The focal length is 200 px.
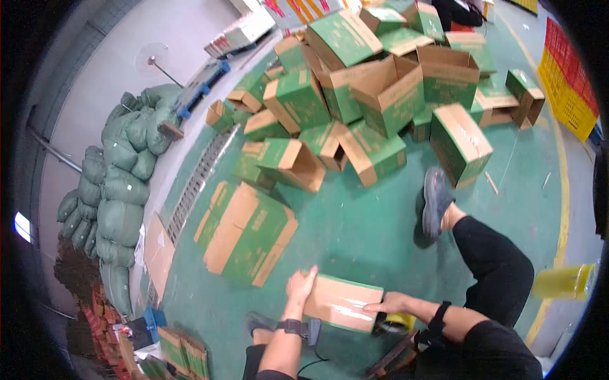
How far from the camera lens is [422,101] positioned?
1.942 feet

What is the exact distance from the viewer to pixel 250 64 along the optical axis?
6.632ft

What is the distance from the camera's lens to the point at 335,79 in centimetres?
61.6

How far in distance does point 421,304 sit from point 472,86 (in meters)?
0.732

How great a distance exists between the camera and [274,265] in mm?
804

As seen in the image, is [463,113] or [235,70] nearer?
[463,113]

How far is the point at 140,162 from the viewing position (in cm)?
195.4

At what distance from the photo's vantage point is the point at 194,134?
6.117ft

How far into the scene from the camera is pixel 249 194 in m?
0.731

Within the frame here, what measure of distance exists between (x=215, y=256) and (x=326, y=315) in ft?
1.623

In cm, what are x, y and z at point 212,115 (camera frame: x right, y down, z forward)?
(-76.6, -58.8, 129.0)

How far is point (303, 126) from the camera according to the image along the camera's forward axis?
859mm

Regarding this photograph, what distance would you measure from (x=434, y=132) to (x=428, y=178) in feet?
0.684

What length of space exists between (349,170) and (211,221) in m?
0.693

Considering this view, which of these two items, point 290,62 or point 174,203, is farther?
point 174,203

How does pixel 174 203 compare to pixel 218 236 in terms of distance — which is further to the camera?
pixel 174 203

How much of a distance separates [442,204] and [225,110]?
1.677 meters

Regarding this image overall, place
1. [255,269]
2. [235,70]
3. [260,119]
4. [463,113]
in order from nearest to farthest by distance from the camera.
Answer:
[463,113] < [255,269] < [260,119] < [235,70]

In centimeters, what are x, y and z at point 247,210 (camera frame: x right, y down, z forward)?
(-24.3, 7.5, 71.5)

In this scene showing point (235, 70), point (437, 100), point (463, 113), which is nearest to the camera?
point (463, 113)

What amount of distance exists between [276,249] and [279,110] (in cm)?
58.9

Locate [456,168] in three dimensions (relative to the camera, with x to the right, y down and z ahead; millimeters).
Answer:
(495, -77, 528)

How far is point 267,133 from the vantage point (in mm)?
932
